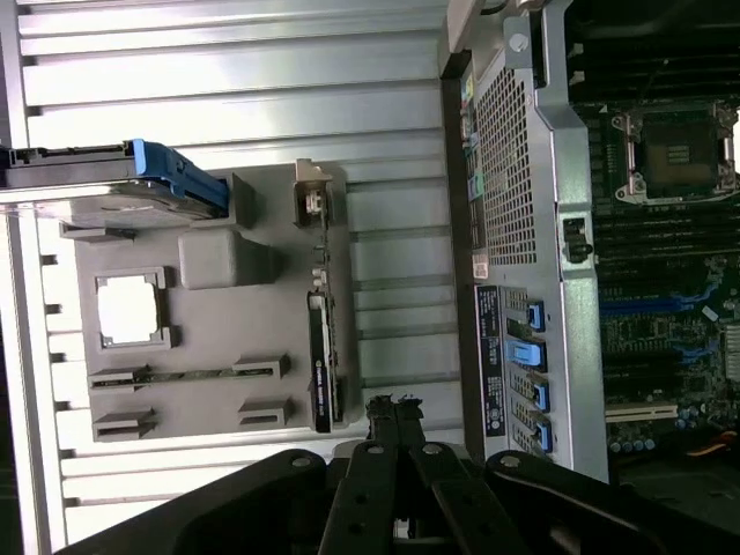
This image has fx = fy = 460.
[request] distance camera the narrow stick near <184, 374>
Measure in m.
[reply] Roughly 0.356 m from the viewpoint.
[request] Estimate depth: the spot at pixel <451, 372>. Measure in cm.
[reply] Depth: 37.2 cm.
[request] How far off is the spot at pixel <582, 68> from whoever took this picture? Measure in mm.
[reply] Roughly 337 mm from the viewpoint.
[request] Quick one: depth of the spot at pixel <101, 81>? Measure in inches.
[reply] That's 14.4 in.
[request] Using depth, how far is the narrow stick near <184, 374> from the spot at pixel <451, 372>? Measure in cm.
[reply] approx 21.3 cm
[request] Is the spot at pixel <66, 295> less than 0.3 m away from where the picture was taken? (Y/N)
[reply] N
